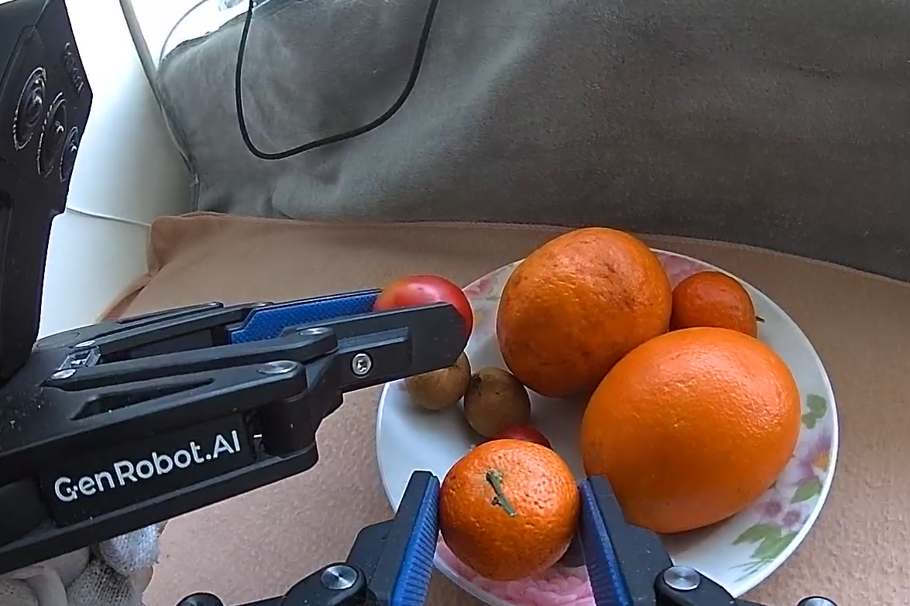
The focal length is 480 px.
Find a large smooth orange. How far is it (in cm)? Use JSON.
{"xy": [692, 424], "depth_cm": 12.4}
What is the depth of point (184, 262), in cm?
38.5
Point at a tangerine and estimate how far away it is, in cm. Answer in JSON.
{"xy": [507, 498], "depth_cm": 10.8}
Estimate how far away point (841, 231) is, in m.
0.20
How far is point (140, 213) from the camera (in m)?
0.36
